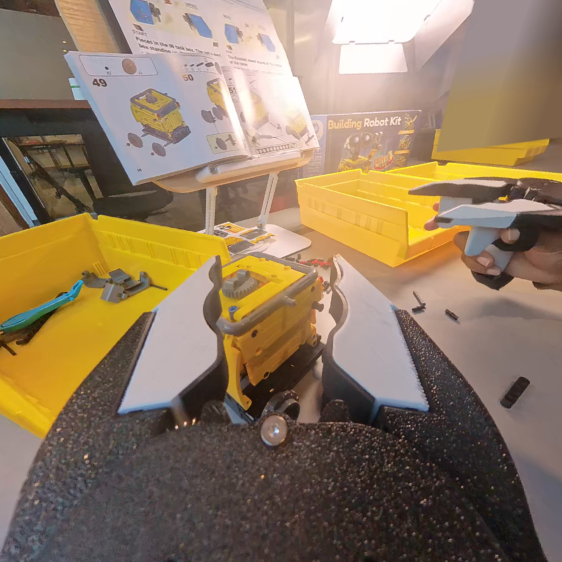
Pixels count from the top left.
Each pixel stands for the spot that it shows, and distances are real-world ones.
Question: What is the distance between pixel (27, 413) and pixel (271, 25), measured point to point?
Answer: ~60.7 centimeters

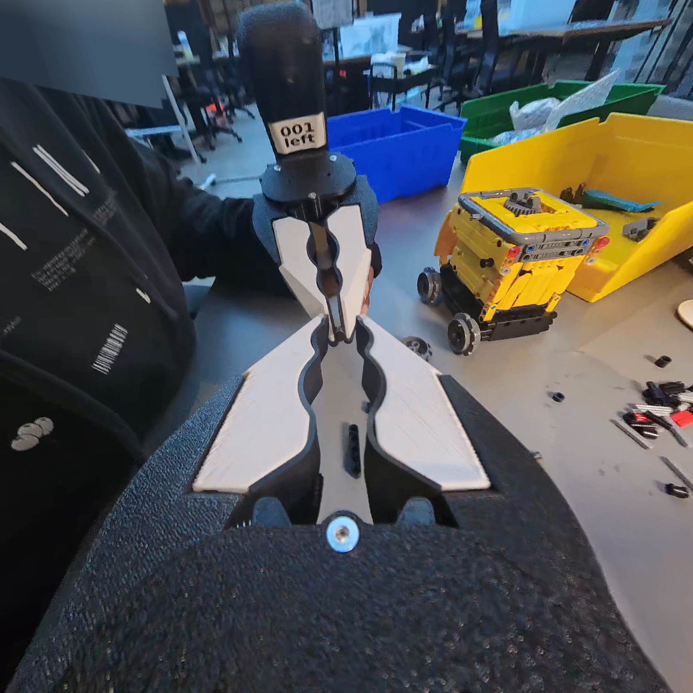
Question: What is the distance between pixel (60, 489) and pixel (196, 147), measured point to point?
Answer: ~477.1 centimeters

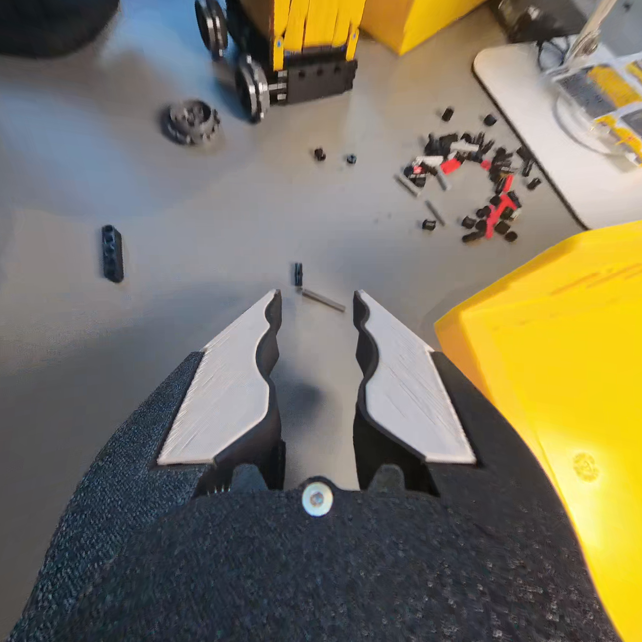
Question: What is the distance between pixel (549, 398) and pixel (456, 531), measured point to point?
Answer: ~17.8 centimeters

